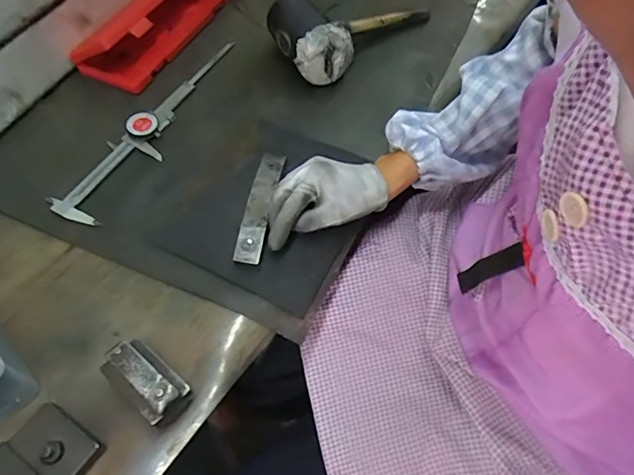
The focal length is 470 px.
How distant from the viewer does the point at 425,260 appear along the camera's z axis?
1.804 ft

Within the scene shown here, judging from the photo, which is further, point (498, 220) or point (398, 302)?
point (398, 302)

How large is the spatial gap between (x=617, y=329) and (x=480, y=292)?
193mm

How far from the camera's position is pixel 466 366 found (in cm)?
49.0

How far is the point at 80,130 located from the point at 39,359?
319 millimetres

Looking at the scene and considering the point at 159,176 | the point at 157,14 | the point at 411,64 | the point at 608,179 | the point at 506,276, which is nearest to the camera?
the point at 608,179

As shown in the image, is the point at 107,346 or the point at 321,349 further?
the point at 321,349

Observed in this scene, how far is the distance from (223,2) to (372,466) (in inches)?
26.41

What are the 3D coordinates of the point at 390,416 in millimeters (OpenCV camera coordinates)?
(81, 198, 525)

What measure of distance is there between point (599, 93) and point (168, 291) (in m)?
0.398

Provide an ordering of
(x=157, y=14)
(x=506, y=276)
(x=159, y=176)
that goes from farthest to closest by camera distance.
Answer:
1. (x=157, y=14)
2. (x=159, y=176)
3. (x=506, y=276)

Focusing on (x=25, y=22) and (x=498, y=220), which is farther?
(x=25, y=22)

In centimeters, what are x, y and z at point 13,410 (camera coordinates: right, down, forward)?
(-25.9, 14.8, 40.9)

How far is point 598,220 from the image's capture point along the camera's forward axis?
0.796 feet

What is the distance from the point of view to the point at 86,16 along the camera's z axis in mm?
618

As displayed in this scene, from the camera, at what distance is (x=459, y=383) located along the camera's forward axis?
0.489 m

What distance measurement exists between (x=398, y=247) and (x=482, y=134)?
0.529 ft

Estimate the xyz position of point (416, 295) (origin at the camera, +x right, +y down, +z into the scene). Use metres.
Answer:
(0.115, 0.066, 0.545)

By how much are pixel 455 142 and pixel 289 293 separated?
0.740 feet

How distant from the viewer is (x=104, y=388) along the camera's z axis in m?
0.421

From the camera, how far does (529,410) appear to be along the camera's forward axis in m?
0.449

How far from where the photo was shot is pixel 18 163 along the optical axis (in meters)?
0.577

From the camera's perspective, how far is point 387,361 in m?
0.541
